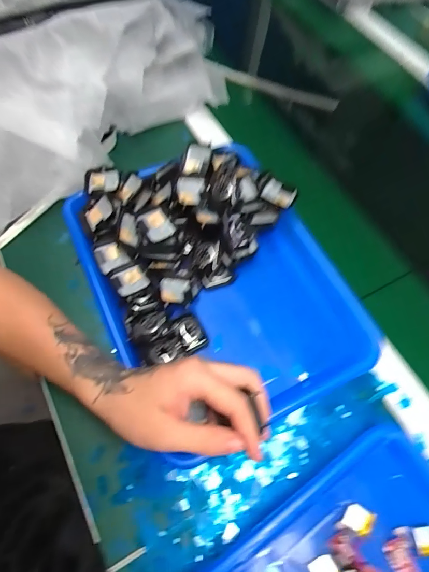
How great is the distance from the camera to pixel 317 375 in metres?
0.35

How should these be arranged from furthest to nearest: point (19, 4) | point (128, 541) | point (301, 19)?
point (301, 19), point (19, 4), point (128, 541)

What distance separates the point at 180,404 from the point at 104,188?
28.1cm

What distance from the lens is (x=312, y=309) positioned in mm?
384

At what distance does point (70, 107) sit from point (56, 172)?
7.2 centimetres

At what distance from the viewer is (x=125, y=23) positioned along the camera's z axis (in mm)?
383

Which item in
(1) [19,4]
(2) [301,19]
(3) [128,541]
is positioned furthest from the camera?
(2) [301,19]

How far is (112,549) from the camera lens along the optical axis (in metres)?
0.29

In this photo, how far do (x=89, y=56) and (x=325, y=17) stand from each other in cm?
60.0

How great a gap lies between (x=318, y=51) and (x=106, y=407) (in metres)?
0.90

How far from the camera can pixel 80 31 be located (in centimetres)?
37.4

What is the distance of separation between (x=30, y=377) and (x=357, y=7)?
1192 millimetres

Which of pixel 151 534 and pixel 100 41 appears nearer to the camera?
pixel 151 534

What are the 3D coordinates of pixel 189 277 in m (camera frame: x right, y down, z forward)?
(-0.028, -0.009, 0.389)

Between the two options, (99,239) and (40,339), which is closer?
(40,339)

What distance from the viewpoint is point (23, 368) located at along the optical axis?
970 mm

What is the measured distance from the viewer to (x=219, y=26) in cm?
98.6

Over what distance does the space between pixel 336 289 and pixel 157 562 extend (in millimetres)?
307

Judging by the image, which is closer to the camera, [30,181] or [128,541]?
[128,541]

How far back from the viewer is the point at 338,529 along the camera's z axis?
29.5cm

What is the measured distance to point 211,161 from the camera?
0.44 m

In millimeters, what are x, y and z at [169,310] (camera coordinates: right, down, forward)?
(-47, 26, 359)

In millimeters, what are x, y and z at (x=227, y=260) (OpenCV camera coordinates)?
(15, -29, 389)
